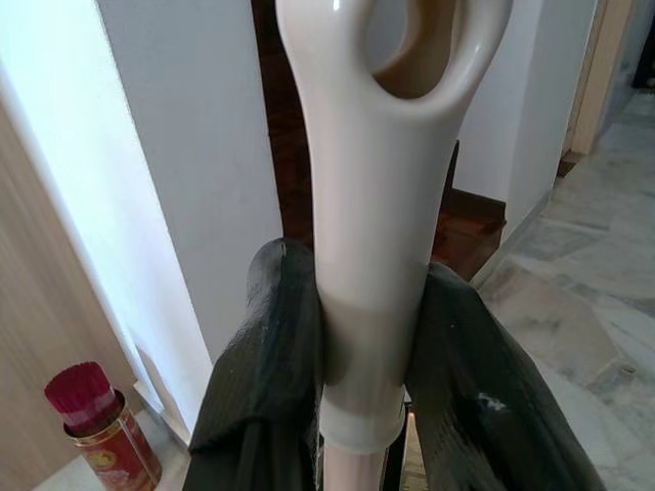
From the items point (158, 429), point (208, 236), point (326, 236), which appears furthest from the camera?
point (158, 429)

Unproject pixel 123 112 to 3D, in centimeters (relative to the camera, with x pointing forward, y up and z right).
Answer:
(34.4, 10.8, -17.2)

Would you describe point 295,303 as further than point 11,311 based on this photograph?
No

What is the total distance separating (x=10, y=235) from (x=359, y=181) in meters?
0.836

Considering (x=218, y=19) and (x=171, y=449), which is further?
(x=171, y=449)

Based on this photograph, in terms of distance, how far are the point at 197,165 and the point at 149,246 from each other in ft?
0.379

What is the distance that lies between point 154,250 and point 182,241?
0.057 m

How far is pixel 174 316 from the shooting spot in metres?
0.512

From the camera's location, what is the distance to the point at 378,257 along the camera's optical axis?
0.067m

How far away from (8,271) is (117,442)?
0.354 meters

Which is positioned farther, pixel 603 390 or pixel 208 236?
pixel 603 390

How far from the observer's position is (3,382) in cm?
76.4

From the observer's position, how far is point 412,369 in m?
0.078

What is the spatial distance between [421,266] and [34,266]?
86.3 centimetres

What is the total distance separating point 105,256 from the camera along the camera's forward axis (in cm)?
63.0

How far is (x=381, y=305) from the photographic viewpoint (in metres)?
0.072

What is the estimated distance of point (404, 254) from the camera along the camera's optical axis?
0.068 metres

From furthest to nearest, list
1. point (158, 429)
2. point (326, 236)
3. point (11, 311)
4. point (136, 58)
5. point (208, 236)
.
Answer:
point (158, 429)
point (11, 311)
point (208, 236)
point (136, 58)
point (326, 236)

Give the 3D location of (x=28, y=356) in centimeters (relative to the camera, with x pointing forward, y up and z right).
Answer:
(78.0, -21.5, -57.0)

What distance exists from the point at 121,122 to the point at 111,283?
0.431m

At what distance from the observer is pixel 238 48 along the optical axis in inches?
15.63

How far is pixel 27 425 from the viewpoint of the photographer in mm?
819

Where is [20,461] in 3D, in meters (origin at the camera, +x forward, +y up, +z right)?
(0.834, -0.439, -0.621)
